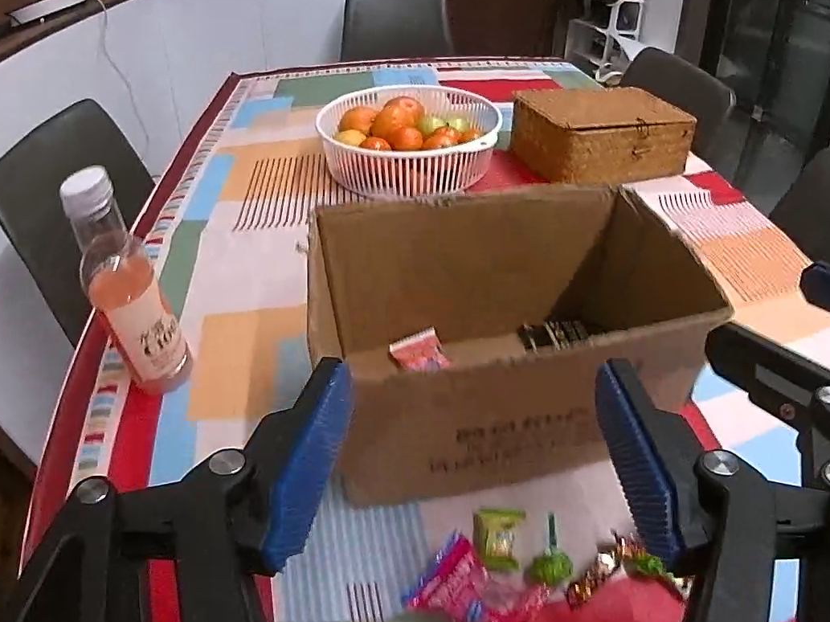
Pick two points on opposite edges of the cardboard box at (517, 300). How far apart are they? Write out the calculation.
Actual size ~ 19.9 cm
Endpoints: (506, 191), (535, 476)
Size in the image = sqrt((535 - 506)**2 + (476 - 191)**2) = 286 px
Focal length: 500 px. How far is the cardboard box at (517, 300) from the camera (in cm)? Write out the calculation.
Depth = focal length * actual size / size in the image = 500 * 19.9 / 286 = 34.8 cm
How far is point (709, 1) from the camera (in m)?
1.71
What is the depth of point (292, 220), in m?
0.57
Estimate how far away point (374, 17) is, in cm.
160.5
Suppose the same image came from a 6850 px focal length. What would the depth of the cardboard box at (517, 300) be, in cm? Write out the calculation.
Depth = focal length * actual size / size in the image = 6850 * 19.9 / 286 = 476.6 cm
